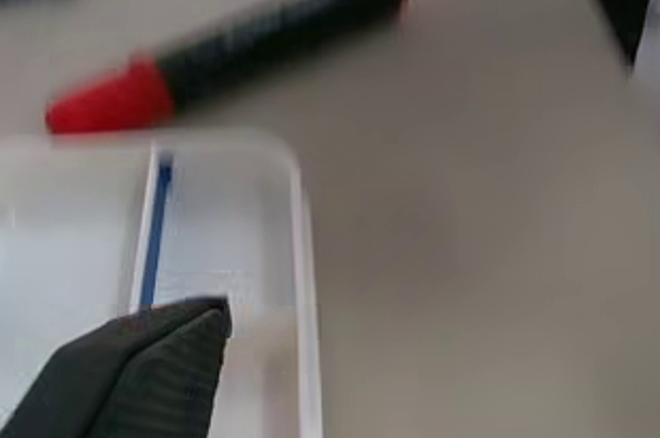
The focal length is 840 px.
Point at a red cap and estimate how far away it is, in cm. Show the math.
Position in the image: (124, 100)
Edge pixels: (61, 133), (163, 82)
Span in pixels = √((163 − 61)² + (133 − 82)²) = 114 px
Actual span ≈ 3.2 cm
Depth = focal length × actual span / span in pixels = 840 × 3.2 / 114 = 23.6 cm
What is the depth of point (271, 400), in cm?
18.6
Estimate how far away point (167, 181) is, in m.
0.23
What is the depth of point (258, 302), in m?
0.20
